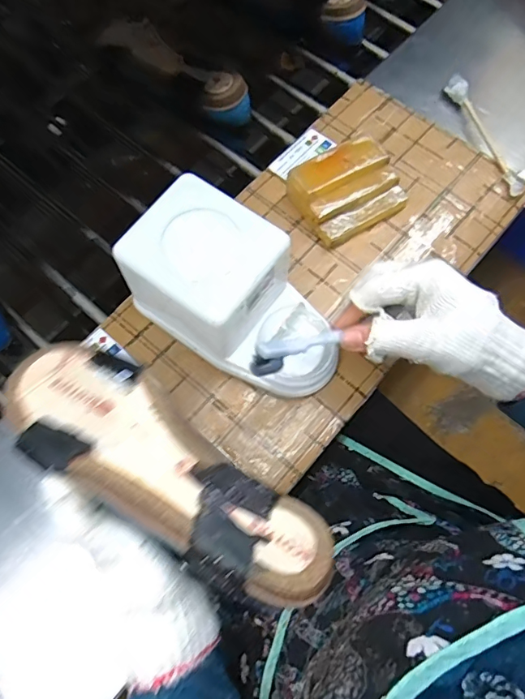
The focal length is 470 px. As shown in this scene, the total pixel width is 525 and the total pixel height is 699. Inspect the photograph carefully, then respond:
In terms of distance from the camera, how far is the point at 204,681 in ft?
0.894

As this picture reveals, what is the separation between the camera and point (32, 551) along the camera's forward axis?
0.401 meters

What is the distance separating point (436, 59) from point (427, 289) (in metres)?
0.425

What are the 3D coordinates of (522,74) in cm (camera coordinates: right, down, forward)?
(31.6, -33.6, 58.7)

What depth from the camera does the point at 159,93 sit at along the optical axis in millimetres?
586

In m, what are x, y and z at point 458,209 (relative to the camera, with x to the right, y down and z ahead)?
(0.204, -0.145, 0.495)

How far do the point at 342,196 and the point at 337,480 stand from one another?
290mm

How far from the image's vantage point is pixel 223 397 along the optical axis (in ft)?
1.387

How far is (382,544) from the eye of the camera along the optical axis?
1.174 ft

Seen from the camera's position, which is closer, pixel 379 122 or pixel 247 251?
pixel 247 251

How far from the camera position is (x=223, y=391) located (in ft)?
1.392

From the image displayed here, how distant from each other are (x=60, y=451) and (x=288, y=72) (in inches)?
25.41

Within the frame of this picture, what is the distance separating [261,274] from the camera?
0.356 m

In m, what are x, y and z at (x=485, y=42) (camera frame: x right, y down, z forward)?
(0.289, -0.398, 0.623)

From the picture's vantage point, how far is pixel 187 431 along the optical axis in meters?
0.287

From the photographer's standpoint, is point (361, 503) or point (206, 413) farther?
point (361, 503)

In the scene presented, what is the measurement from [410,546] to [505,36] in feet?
2.198

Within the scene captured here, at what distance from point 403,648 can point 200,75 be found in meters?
0.595

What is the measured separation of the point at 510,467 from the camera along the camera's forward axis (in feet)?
1.742

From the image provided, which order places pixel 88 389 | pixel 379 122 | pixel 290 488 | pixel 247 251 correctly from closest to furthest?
pixel 88 389 < pixel 247 251 < pixel 290 488 < pixel 379 122

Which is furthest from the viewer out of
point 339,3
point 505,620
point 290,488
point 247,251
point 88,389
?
point 339,3

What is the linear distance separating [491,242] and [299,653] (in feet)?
1.359

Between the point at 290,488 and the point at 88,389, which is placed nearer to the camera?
the point at 88,389
